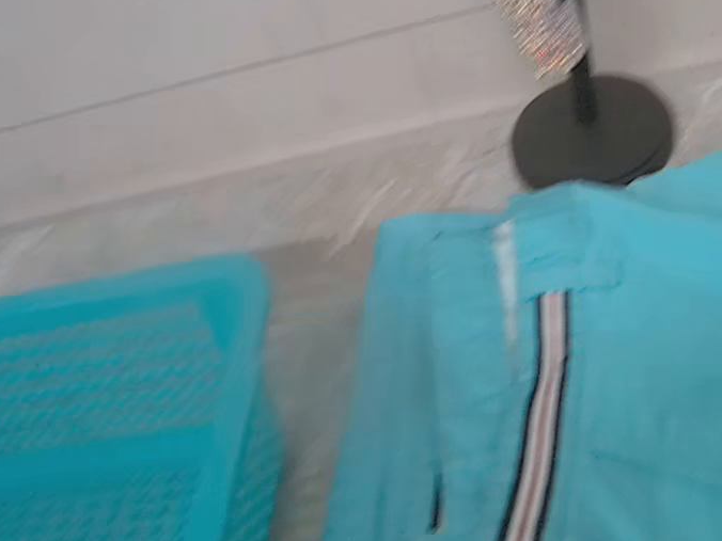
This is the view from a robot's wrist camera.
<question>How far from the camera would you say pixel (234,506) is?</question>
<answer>about 325 mm</answer>
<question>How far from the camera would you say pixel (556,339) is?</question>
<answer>about 353 mm</answer>
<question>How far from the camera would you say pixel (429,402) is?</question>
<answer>about 378 mm</answer>
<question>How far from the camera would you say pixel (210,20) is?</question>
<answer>about 522 mm</answer>
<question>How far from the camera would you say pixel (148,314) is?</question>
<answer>about 406 mm</answer>
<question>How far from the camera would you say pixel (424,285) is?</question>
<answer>about 419 mm</answer>
